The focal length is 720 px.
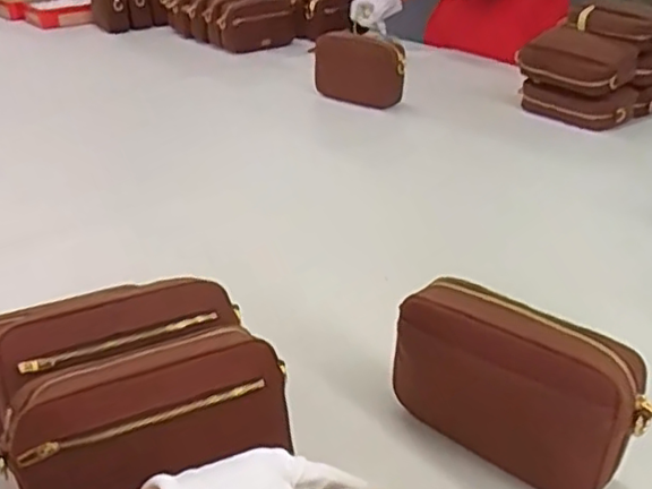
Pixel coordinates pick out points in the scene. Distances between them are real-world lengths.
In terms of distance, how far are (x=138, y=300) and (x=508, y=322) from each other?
29.2 centimetres

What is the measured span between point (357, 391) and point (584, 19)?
94.9 centimetres

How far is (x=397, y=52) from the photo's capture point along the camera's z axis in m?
1.306

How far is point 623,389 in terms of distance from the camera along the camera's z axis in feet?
1.643

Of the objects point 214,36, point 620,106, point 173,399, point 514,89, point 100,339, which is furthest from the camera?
point 214,36

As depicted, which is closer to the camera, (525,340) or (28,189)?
(525,340)

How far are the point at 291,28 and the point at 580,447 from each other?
55.27 inches

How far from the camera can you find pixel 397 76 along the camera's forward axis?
4.312 feet

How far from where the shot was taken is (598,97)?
47.43 inches

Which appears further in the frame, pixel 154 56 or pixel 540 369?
pixel 154 56

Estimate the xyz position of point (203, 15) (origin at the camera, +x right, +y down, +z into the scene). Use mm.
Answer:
(-296, -552, 1733)

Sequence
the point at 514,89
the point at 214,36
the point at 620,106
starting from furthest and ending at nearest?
the point at 214,36, the point at 514,89, the point at 620,106

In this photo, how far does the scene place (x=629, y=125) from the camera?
49.01 inches

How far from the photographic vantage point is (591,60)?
3.898 feet

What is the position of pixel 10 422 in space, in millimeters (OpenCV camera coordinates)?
(-212, 120, 484)

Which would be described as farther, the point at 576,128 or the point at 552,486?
the point at 576,128

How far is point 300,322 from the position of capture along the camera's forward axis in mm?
781

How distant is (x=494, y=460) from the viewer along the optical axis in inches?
23.20

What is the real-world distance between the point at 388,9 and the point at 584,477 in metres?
1.365

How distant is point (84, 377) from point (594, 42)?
1.035 metres

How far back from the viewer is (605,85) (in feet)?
3.882

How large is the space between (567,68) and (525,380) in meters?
0.824

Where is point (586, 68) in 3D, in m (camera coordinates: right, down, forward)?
(0.432, -0.291, 1.195)
